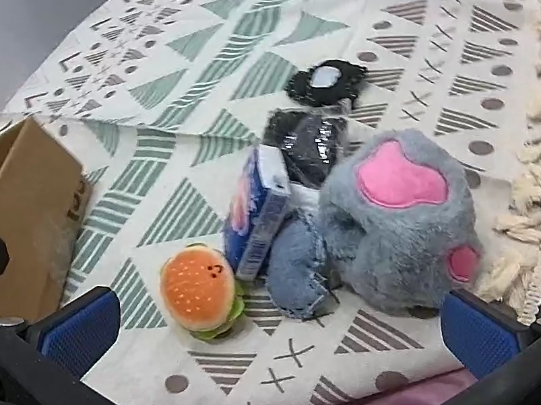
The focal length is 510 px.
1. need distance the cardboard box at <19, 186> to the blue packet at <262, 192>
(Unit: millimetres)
215
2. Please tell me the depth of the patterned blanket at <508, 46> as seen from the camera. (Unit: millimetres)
393
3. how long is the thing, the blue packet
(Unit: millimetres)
83
